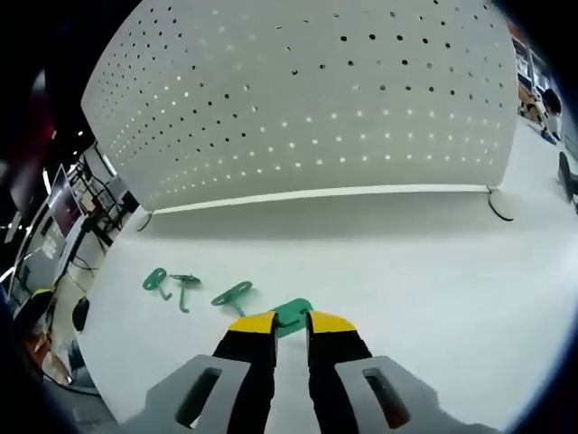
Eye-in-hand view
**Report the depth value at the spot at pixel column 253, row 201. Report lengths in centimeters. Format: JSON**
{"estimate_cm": 27.7}

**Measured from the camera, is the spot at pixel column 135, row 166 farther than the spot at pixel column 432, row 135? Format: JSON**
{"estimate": true}

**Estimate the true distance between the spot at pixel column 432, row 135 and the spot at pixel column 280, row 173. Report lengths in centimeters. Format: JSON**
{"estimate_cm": 18.5}

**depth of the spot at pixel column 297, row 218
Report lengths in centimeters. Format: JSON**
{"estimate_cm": 22.6}

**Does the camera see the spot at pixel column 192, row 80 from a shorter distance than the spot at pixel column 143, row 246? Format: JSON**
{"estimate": true}

